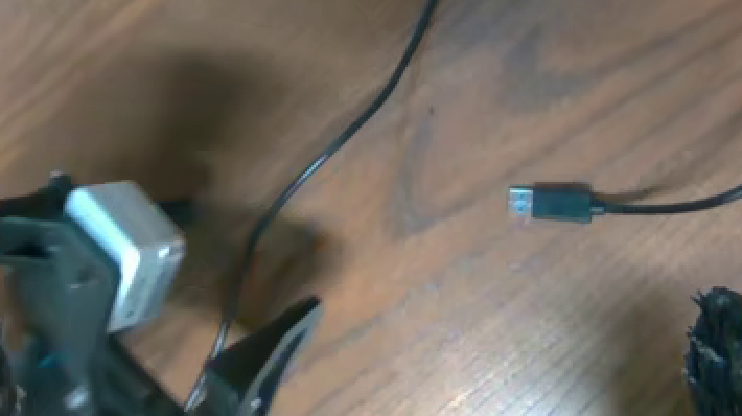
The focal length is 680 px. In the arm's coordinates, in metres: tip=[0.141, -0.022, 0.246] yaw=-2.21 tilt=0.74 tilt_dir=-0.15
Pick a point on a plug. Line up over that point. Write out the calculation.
Plug: pixel (548, 201)
Spot straight below the gripper: (543, 299)
Gap right in the image ≈ 0.006 m
Gap up in the image ≈ 0.047 m
Image right, in the arm's axes = (cos(yaw), sin(yaw)) = (cos(-2.21), sin(-2.21)) = (-0.597, -0.803)
Image up, in the arm's axes = (-sin(yaw), cos(yaw)) = (0.803, -0.597)
Move = gap right * image right + gap up * image up = 0.006 * (-0.597, -0.803) + 0.047 * (0.803, -0.597) = (0.034, -0.033) m
Target = tip + move = (0.141, -0.022) + (0.034, -0.033) = (0.175, -0.055) m
Distance to move = sqrt(0.034^2 + (-0.033)^2) = 0.047 m
Lined up already (within 0.02 m)? 0.047 >= 0.02, so no
